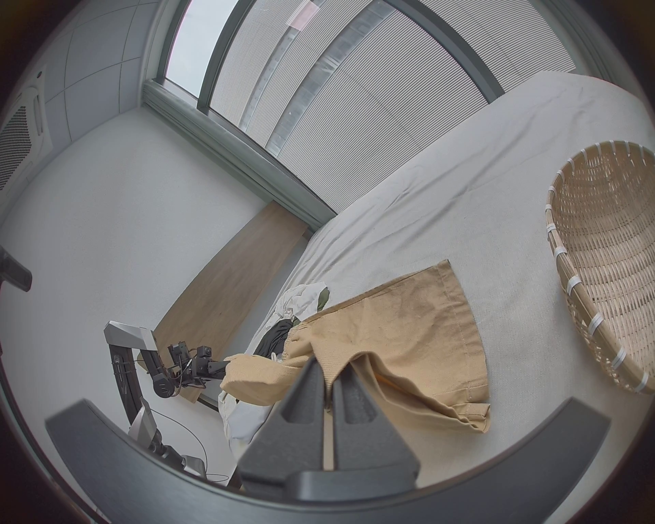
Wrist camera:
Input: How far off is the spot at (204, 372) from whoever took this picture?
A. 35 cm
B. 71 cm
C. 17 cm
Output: A
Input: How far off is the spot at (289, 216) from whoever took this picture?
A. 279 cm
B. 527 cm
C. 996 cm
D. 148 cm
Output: D
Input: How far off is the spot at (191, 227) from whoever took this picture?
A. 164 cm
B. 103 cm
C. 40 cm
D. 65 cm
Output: B
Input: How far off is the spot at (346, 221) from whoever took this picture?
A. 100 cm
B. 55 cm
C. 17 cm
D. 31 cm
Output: A
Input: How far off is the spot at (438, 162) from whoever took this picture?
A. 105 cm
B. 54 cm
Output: B
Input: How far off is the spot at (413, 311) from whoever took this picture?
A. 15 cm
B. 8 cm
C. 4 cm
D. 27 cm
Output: D
